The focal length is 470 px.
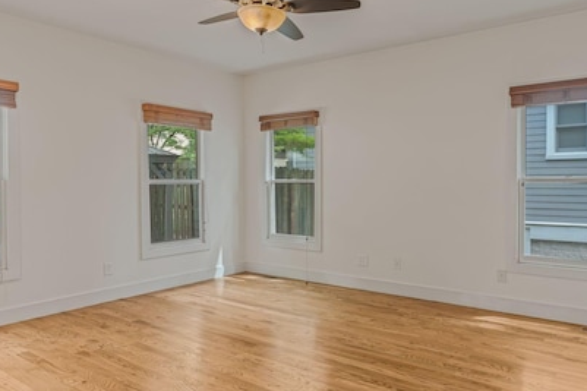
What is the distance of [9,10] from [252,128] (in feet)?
10.1

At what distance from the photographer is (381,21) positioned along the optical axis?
4.31m

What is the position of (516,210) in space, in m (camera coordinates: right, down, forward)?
(2.10, 0.14, 4.39)

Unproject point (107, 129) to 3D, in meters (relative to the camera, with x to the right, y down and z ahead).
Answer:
(-1.94, -0.69, 5.05)

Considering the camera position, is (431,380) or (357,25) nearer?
(431,380)

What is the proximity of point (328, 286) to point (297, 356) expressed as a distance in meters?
2.29

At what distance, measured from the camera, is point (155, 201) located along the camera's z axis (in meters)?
5.59

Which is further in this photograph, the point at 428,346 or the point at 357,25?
the point at 357,25

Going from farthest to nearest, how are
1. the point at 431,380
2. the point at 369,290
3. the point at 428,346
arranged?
the point at 369,290 → the point at 428,346 → the point at 431,380

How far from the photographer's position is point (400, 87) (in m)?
5.10

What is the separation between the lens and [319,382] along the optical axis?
2.96m

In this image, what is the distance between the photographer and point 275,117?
6173mm

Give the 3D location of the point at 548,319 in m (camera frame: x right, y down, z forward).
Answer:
(2.30, 1.12, 4.19)

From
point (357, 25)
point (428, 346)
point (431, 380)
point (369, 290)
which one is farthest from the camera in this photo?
point (369, 290)

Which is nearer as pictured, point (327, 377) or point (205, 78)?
point (327, 377)

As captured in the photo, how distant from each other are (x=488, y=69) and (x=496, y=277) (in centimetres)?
201

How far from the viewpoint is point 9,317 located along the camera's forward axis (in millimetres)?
4349

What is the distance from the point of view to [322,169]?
581 centimetres

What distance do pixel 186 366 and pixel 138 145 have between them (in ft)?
9.38

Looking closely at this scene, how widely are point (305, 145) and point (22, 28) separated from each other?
321cm

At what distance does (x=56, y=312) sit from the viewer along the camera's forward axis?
465 cm

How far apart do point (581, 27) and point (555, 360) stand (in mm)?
2788

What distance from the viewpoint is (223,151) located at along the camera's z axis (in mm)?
6318
